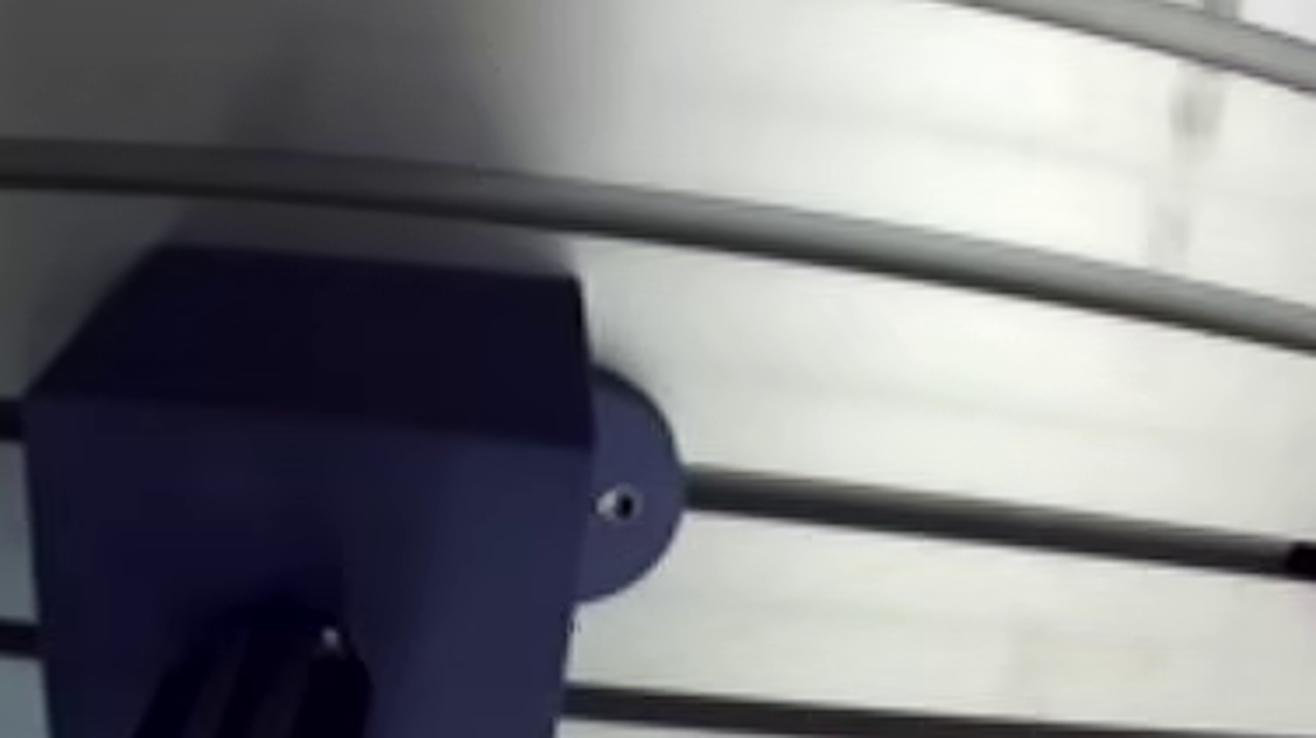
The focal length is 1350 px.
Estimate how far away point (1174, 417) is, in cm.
23.6
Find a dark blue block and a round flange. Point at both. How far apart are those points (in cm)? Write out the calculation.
Dark blue block: at (306, 417), depth ≈ 16.7 cm
Round flange: at (635, 459), depth ≈ 23.4 cm
Gap in the image plane ≈ 4.7 cm
Depth gap = 23.4 - 16.7 = 6.7 cm
Total distance = sqrt(gap in the image plane^2 + depth gap^2) = sqrt(4.7^2 + 6.7^2) = 8.2 cm
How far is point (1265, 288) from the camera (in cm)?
22.3
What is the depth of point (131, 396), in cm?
16.7
